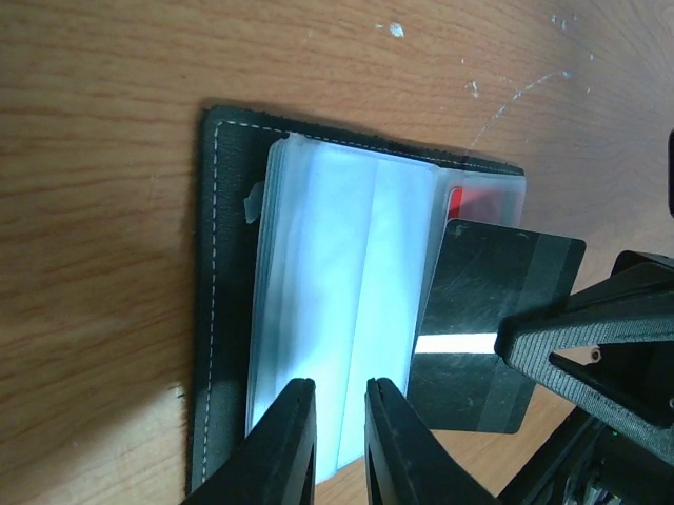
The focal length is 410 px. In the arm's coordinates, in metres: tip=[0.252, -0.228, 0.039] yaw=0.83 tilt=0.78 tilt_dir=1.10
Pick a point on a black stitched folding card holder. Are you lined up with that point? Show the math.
Black stitched folding card holder: pixel (237, 137)
Going straight down, the gripper lands at: (295, 377)
Error right in the picture ~ -0.008 m
Error up in the picture ~ 0.061 m
Picture right, in the arm's axes = (cos(yaw), sin(yaw)) = (cos(0.83), sin(0.83)) = (0.675, 0.738)
Picture up, in the arm's axes = (-sin(yaw), cos(yaw)) = (-0.738, 0.675)
Move = error right * picture right + error up * picture up = -0.008 * (0.675, 0.738) + 0.061 * (-0.738, 0.675) = (-0.050, 0.035) m
Target = tip + move = (0.252, -0.228) + (-0.050, 0.035) = (0.202, -0.193) m
Length of the move = sqrt((-0.050)**2 + 0.035**2) = 0.061 m
Lined up (within 0.02 m)? 0.061 >= 0.02, so no
